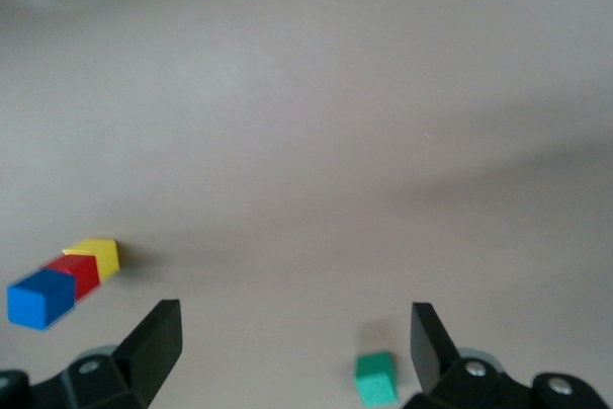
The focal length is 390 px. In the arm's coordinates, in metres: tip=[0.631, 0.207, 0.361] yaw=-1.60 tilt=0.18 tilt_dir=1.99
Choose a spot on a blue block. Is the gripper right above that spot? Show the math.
Blue block: pixel (41, 297)
Spot straight below the gripper: (359, 161)
Offset right in the image: about -0.364 m
Offset up in the image: about -0.140 m
Image right, in the arm's axes = (cos(yaw), sin(yaw)) = (cos(-1.60), sin(-1.60)) = (-0.029, -1.000)
Image up, in the arm's axes = (-sin(yaw), cos(yaw)) = (1.000, -0.029)
Move = offset right * image right + offset up * image up = -0.364 * (-0.029, -1.000) + (-0.140) * (1.000, -0.029) = (-0.129, 0.368) m
New position = tip + move = (0.631, 0.207) + (-0.129, 0.368) = (0.502, 0.575) m
Distance to move = sqrt((-0.129)^2 + 0.368^2) = 0.390 m
Lined up (within 0.02 m)? 0.390 >= 0.02, so no
